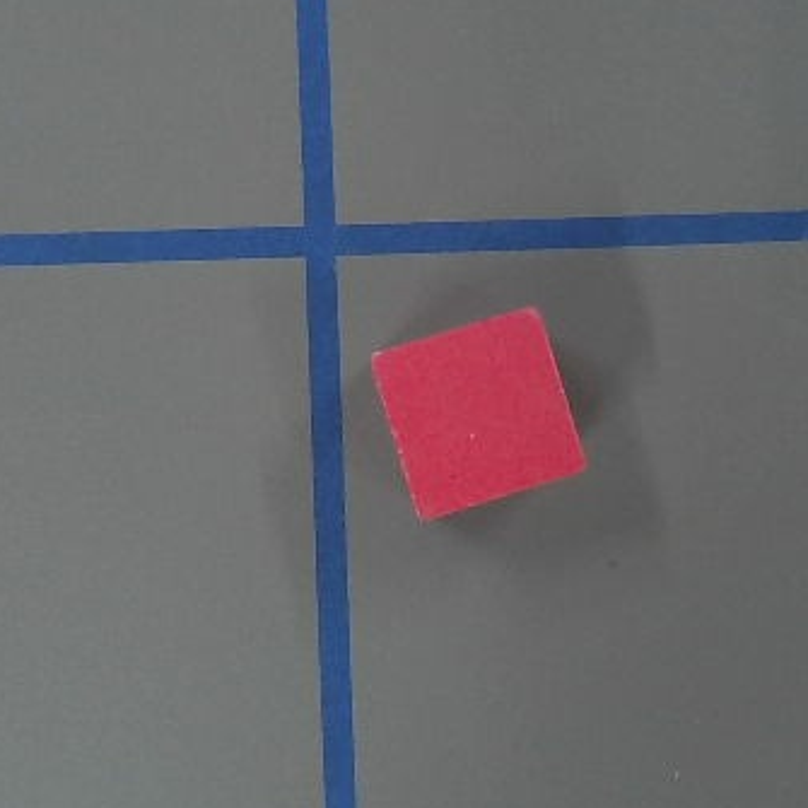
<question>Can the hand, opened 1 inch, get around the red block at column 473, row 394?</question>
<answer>no</answer>
